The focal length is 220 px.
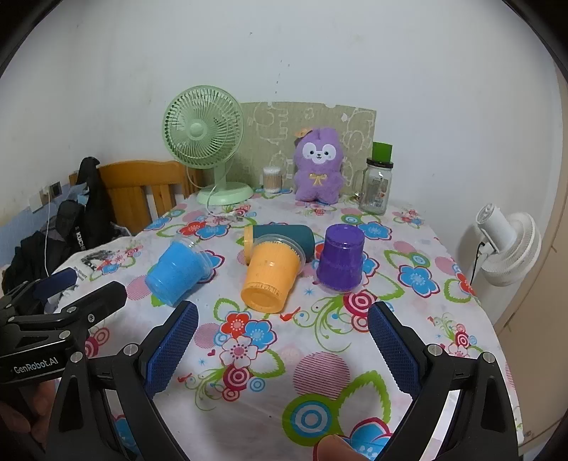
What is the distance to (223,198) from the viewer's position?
22.86 inches

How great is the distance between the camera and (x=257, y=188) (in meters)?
0.699

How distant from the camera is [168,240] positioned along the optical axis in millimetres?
416

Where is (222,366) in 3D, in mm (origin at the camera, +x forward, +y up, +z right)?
(197, -129, -63)

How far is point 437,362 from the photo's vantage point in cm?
5.6

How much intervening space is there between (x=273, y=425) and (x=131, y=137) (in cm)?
101.0

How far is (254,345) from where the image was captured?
0.730ft

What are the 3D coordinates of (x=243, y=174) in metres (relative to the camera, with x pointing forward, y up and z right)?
(0.696, 0.229, -0.130)

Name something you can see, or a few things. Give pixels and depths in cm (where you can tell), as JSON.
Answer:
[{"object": "white fan", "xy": [508, 248]}, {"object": "glass jar", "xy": [376, 188]}, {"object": "orange cup", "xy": [273, 277], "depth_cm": 24.6}, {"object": "purple plush toy", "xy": [318, 165], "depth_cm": 54.8}, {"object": "teal-and-yellow tube", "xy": [285, 232]}, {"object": "green desk fan", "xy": [204, 142], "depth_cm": 45.3}]

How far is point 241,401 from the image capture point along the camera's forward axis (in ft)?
0.535

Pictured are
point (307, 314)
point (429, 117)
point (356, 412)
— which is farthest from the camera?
point (429, 117)

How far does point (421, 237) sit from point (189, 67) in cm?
87.0

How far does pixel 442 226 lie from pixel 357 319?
2.124 ft

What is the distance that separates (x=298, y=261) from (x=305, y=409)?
179 millimetres

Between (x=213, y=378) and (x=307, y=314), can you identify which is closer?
(x=213, y=378)

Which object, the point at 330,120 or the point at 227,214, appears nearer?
the point at 227,214

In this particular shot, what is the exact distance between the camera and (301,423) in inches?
5.71

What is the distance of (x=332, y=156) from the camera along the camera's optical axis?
548 mm
